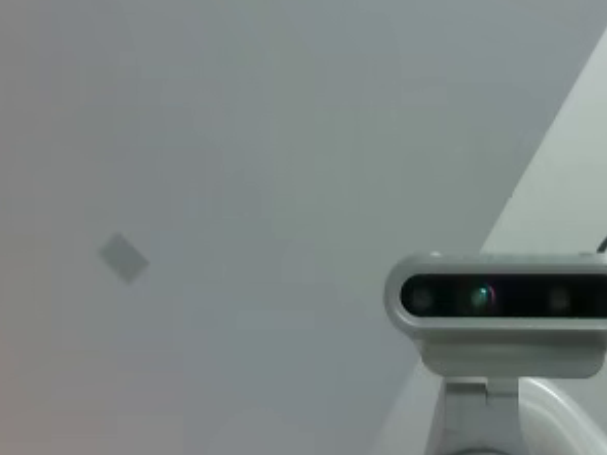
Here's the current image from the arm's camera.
How far from the camera would you say pixel <64, 21> is? Use a full sentence.
=> The distance from the camera to pixel <64, 21> is 82.7 cm.
What's the camera's distance to pixel <501, 58>? Use a full sentence.
=> The estimated depth of pixel <501, 58> from the camera is 81.7 cm.
Find the depth of pixel <262, 291>. Use a full sentence.
=> The distance between the camera and pixel <262, 291> comes out to 81.6 cm.
Can you measure pixel <501, 58> to pixel <143, 398>? Use a full sentence.
=> From pixel <501, 58> to pixel <143, 398> it is 32.1 cm.
What's the distance from my viewpoint to pixel <280, 330>? Use a full sentence.
=> The camera is separated from pixel <280, 330> by 81.5 cm.
Measure pixel <354, 408> to pixel <64, 21>, straight line. Use a full sentence.
=> Pixel <354, 408> and pixel <64, 21> sit about 31.8 cm from each other.
